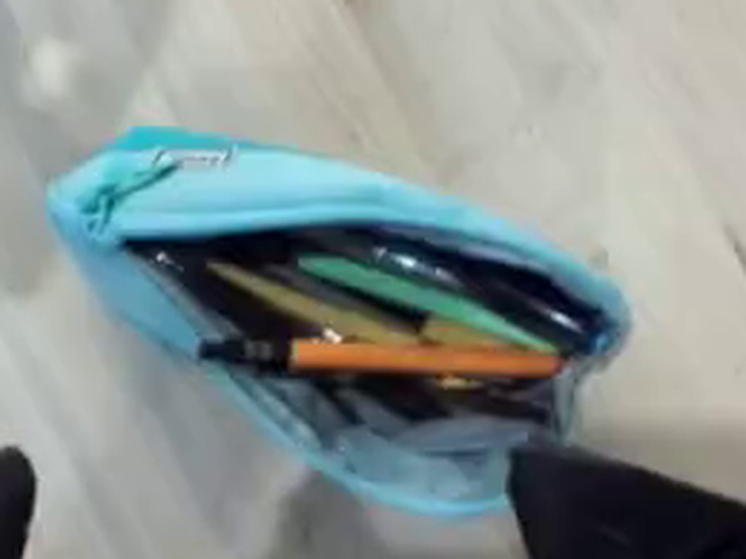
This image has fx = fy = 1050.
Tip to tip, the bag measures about 207 mm.
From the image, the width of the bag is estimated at 98 mm.
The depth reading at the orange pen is 391 mm.
